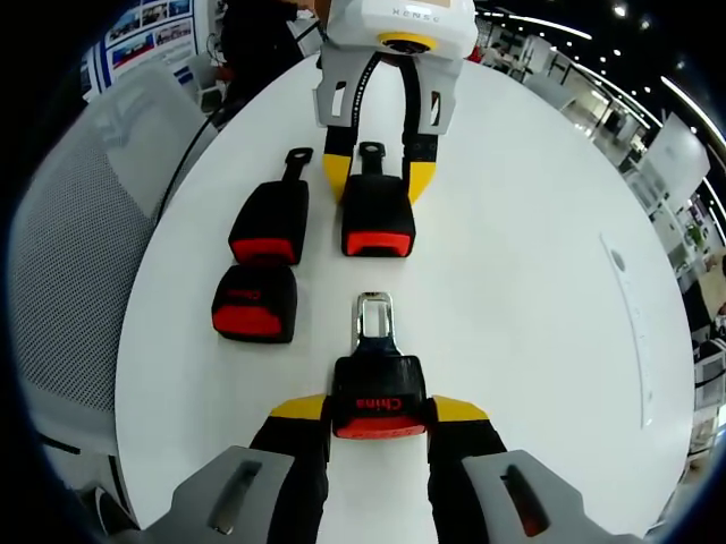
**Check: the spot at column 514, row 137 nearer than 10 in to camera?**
No

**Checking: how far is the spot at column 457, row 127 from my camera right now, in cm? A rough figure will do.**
Roughly 31 cm

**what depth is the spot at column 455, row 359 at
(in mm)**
Roughly 152 mm

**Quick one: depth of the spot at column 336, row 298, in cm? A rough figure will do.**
Roughly 16 cm

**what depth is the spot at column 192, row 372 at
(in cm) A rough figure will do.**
Roughly 13 cm

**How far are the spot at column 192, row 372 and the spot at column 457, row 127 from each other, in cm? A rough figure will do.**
Roughly 44 cm

